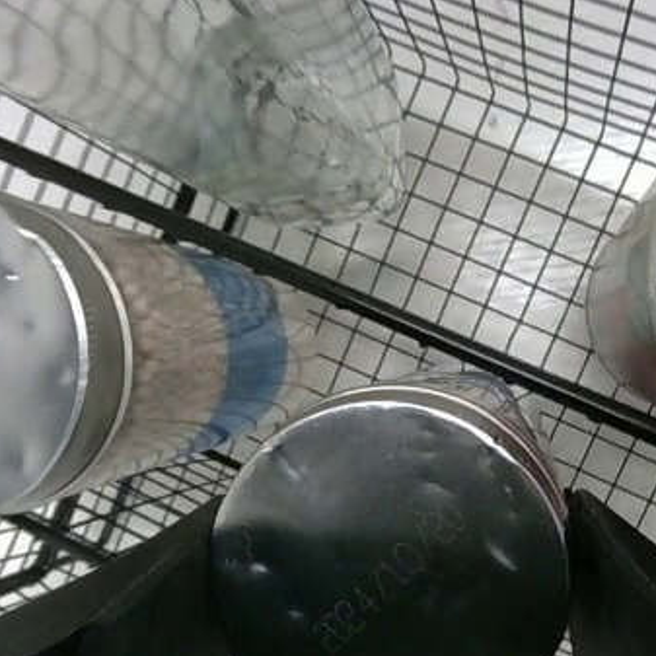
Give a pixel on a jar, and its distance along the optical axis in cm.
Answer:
column 390, row 596, 11.6 centimetres
